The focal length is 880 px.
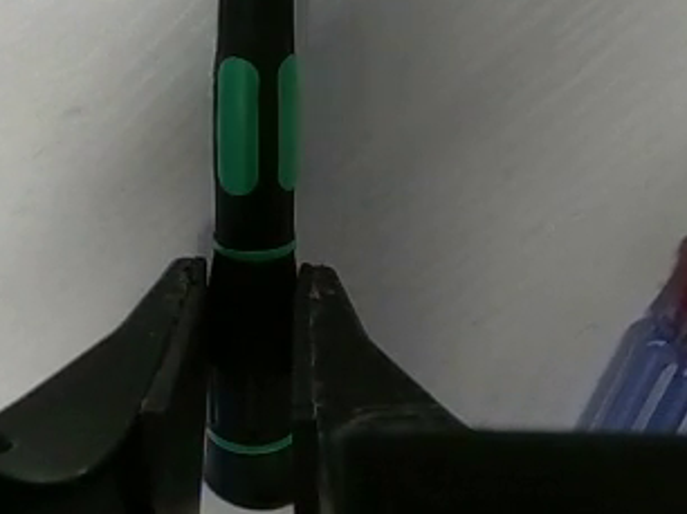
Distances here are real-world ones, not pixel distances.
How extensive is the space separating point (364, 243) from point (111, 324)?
0.049 metres

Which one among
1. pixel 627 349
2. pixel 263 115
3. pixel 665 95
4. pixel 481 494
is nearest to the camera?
pixel 481 494

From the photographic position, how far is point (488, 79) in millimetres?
146

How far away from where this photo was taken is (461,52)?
0.470 feet

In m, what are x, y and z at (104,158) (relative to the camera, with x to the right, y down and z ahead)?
(-0.040, -0.017, 0.146)

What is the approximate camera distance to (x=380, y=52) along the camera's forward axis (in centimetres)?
14.2

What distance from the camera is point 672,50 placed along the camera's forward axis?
146 millimetres

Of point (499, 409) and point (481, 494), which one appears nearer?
point (481, 494)

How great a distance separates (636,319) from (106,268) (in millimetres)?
99

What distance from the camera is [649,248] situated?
164mm

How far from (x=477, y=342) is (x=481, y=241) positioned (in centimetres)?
2.1

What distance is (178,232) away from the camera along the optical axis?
154mm

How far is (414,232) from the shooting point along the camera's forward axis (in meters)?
0.158

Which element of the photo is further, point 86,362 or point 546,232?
point 546,232

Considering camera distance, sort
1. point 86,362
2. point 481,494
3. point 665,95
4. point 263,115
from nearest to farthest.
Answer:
point 481,494, point 86,362, point 263,115, point 665,95

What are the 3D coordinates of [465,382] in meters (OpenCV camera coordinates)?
(0.023, 0.024, 0.174)

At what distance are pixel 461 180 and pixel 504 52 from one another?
0.92 inches

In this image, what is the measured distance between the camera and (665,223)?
162 millimetres

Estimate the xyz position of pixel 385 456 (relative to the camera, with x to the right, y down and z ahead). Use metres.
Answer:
(0.002, 0.008, 0.036)

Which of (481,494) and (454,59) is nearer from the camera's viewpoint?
(481,494)

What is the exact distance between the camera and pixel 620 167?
0.155 metres

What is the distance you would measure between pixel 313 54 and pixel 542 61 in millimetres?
38

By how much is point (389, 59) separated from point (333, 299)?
0.043 meters
